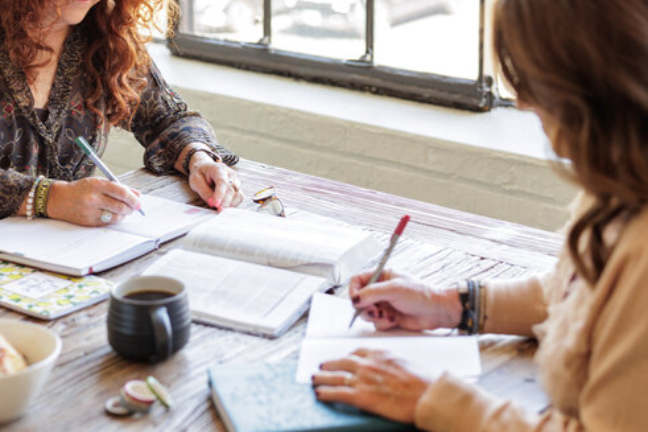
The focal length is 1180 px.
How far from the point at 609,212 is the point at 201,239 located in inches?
29.1

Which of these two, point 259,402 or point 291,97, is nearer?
point 259,402

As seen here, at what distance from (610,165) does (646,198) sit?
0.16 ft

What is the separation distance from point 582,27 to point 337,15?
190 centimetres

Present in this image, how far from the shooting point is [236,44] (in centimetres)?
324

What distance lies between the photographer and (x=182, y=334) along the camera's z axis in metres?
1.49

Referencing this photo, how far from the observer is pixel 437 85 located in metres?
2.91

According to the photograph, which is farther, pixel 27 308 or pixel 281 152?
pixel 281 152

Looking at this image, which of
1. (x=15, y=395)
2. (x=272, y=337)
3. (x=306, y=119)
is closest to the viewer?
(x=15, y=395)

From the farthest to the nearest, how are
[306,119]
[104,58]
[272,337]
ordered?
1. [306,119]
2. [104,58]
3. [272,337]

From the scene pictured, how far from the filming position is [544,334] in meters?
1.55

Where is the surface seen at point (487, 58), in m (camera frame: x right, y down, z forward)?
(0.39, -0.37, 2.82)

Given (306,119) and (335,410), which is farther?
(306,119)

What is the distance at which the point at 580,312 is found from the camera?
1.30m

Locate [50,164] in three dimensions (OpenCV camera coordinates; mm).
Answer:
(-507, -95, 2172)

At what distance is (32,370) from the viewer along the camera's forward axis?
129 centimetres

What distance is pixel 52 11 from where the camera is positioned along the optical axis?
2.12 m

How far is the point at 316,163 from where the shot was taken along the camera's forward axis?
298 centimetres

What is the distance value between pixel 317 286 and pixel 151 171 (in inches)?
26.2

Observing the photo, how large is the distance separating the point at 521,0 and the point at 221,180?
919 mm

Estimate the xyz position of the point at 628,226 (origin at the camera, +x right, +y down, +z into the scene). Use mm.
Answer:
(311, 10, 1236)

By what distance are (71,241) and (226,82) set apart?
1.40 meters

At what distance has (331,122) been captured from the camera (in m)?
2.90
